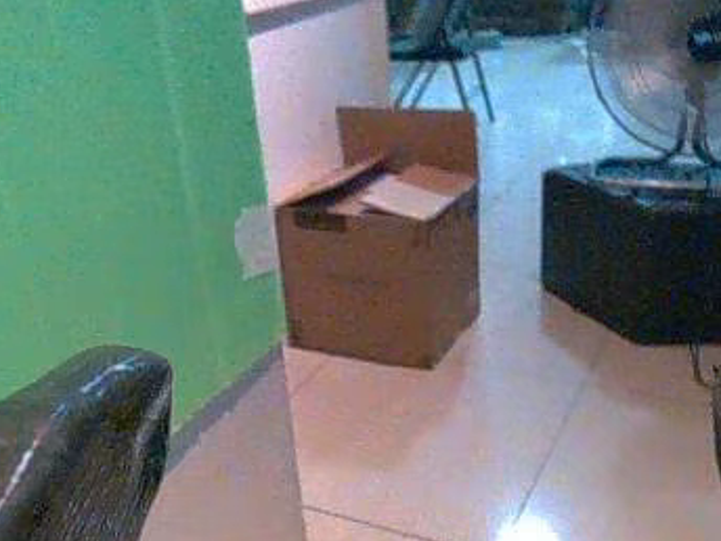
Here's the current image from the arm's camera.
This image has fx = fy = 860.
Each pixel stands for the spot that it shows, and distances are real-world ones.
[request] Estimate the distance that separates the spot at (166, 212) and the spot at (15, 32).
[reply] roughly 5.0 in
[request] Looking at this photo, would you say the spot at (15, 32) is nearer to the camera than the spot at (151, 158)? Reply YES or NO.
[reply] YES
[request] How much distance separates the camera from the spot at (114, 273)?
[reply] roughly 16.9 in
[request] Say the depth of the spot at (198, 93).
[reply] roughly 18.4 in
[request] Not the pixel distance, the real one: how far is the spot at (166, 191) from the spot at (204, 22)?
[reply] roughly 3.7 in
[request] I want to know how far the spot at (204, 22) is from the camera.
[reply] roughly 18.2 in
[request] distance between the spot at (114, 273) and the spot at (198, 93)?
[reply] roughly 4.3 in
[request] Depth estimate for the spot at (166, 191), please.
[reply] roughly 17.9 in
